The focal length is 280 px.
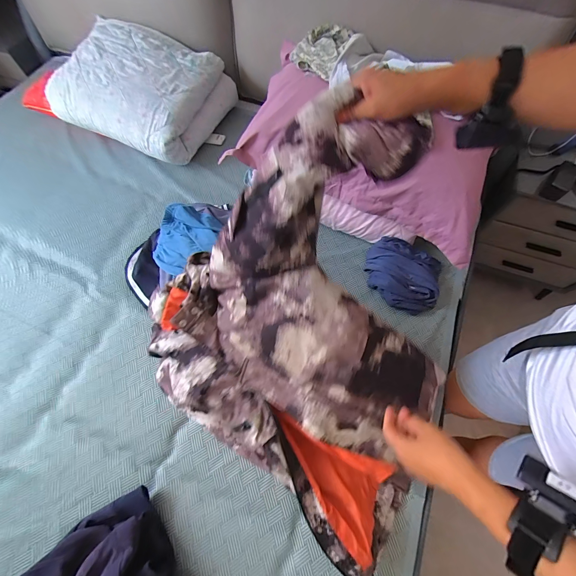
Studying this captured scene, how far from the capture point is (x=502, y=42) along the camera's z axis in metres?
0.726

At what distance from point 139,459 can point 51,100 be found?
3.753ft

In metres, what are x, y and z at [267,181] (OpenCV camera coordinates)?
(-0.029, -0.153, 0.402)

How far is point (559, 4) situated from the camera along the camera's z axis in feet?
2.203

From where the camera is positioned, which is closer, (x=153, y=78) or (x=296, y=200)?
(x=296, y=200)

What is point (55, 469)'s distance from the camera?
64.6 cm

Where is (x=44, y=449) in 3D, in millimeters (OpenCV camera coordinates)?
(-567, 377, 663)

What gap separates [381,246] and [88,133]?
43.61 inches

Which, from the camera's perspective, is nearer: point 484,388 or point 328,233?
point 484,388

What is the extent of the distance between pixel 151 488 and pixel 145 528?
0.077m

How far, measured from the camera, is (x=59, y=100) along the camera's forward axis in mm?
912

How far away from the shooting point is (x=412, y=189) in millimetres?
694

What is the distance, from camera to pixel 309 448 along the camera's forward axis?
0.578 metres

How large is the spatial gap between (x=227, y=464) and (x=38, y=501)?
0.410 m

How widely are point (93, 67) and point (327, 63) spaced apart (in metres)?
0.731

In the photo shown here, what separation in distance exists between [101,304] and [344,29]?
1064 millimetres

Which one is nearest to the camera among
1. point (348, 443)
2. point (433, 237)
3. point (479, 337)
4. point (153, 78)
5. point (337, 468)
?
point (348, 443)

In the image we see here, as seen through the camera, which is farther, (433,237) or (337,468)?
(433,237)

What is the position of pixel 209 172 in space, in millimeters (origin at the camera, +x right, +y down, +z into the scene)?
(-279, -416, 1008)

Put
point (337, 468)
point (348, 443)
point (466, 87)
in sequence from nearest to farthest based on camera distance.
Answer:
point (466, 87) < point (348, 443) < point (337, 468)

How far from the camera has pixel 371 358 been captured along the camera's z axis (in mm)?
496

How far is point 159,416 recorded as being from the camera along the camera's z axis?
69.9 cm

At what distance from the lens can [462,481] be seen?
0.293 m
